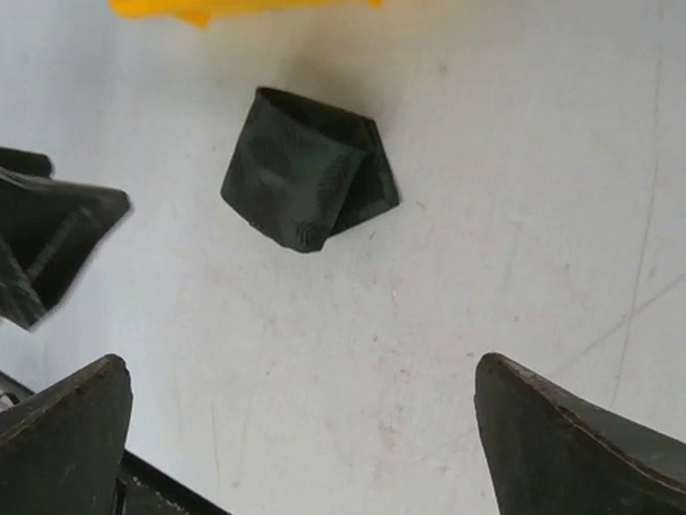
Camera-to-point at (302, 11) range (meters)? 0.425
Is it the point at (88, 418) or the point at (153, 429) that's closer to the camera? point at (88, 418)
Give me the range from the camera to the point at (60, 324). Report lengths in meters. 0.575
